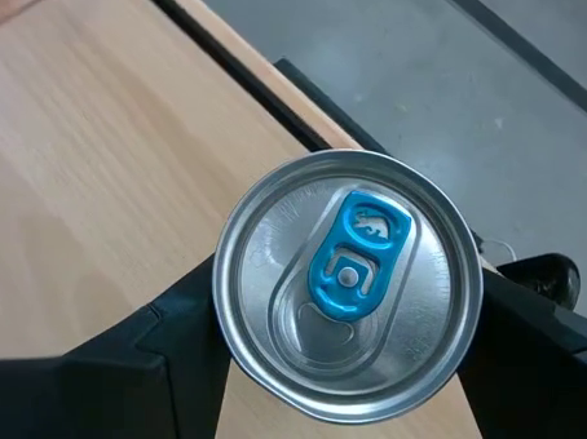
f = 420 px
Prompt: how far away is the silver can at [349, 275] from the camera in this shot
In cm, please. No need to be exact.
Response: Roughly 8 cm from the viewpoint.

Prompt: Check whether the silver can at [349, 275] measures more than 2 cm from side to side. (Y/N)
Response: Y

